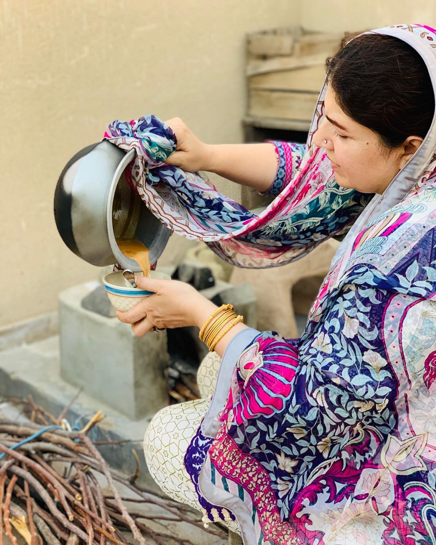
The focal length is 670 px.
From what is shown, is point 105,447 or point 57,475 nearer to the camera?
point 57,475

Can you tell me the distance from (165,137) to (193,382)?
1604 mm

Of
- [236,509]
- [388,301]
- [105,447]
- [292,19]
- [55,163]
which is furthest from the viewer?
[292,19]

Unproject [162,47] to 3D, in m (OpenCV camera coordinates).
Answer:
(-0.30, -1.23, 3.69)

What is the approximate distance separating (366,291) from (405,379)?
0.19 metres

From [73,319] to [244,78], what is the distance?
2092 millimetres

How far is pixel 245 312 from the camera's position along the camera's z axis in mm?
3066

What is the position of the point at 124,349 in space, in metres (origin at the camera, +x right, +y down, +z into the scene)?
(-0.39, 0.32, 2.79)

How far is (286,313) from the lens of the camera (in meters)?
3.62

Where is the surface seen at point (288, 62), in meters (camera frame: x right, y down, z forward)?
(0.42, -1.25, 4.00)

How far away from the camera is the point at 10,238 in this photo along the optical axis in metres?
3.30

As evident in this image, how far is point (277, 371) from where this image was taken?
4.56ft

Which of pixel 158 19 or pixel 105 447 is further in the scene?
pixel 158 19

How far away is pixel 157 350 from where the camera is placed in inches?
111

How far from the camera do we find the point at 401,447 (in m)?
1.41

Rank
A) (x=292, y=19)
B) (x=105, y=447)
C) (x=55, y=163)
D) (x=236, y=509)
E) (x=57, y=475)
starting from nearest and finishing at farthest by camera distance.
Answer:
(x=236, y=509), (x=57, y=475), (x=105, y=447), (x=55, y=163), (x=292, y=19)

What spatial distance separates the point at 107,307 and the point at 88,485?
866 mm

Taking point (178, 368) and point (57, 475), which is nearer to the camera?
point (57, 475)

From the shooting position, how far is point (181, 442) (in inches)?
66.2

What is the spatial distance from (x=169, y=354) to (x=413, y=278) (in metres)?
2.01

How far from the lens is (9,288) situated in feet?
11.1

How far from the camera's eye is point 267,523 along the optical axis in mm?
1532
